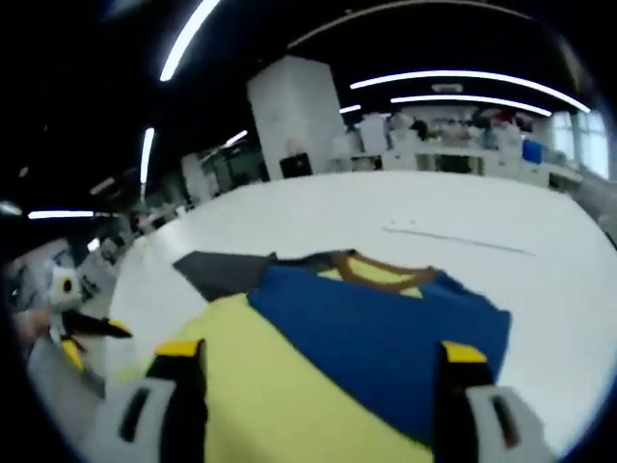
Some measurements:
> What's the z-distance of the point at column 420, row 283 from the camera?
216 millimeters
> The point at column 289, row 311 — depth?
228 millimeters
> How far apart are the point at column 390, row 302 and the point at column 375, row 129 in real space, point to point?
2333 millimeters
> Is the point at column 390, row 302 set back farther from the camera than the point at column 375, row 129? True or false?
false
